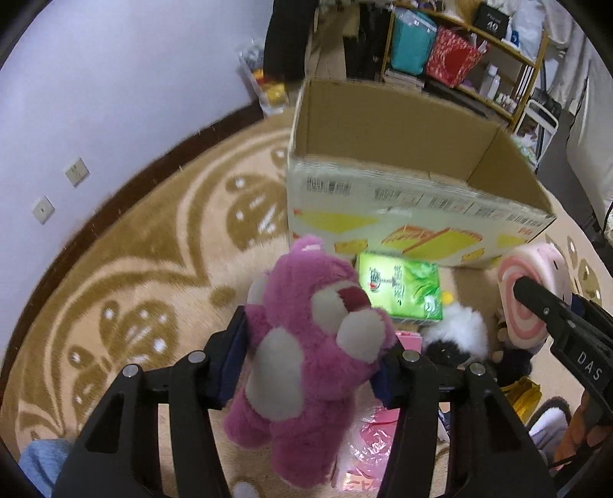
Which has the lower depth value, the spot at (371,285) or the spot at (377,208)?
spot at (377,208)

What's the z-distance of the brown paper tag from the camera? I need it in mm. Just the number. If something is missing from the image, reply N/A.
N/A

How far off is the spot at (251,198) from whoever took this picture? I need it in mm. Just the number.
256

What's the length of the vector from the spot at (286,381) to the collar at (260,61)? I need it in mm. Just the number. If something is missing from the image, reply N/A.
N/A

